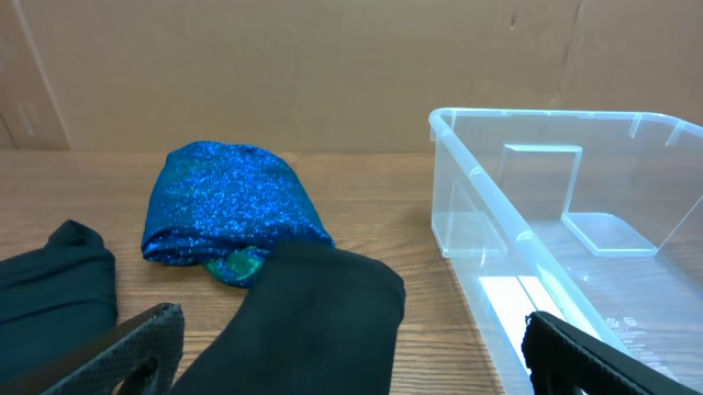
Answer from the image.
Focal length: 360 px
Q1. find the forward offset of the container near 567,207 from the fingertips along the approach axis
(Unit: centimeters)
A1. 32.0

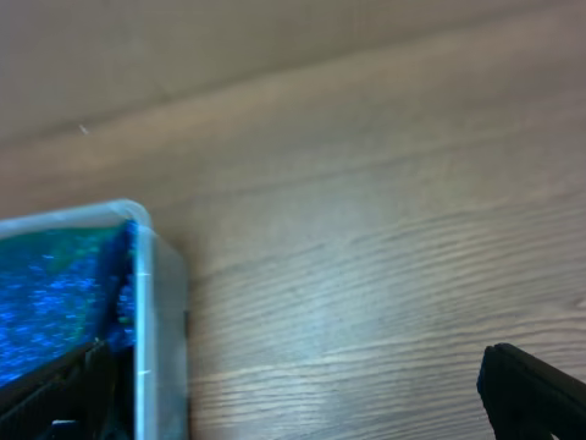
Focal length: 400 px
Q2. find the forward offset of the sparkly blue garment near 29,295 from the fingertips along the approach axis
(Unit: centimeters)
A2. 21.0

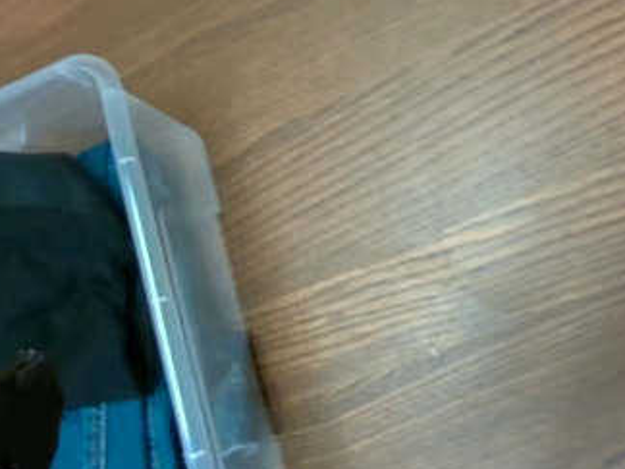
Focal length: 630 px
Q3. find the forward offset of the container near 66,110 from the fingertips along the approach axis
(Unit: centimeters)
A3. 30.6

